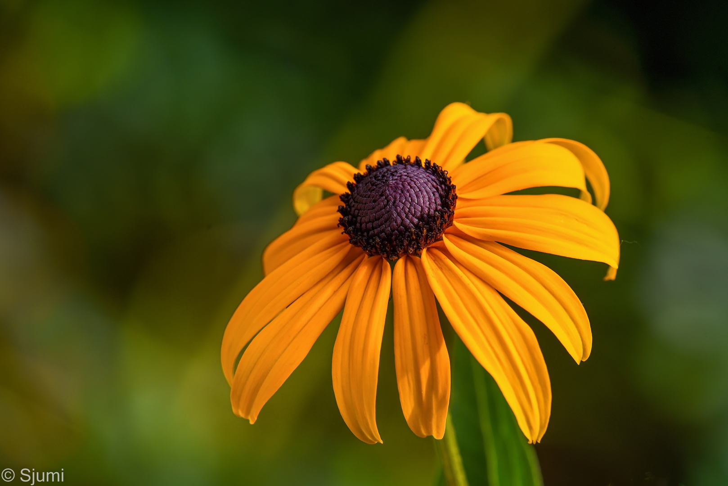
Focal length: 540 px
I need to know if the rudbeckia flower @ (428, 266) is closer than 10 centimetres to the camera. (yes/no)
yes
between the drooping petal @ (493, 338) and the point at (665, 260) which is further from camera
the point at (665, 260)
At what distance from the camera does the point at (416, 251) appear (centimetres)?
9.0 centimetres
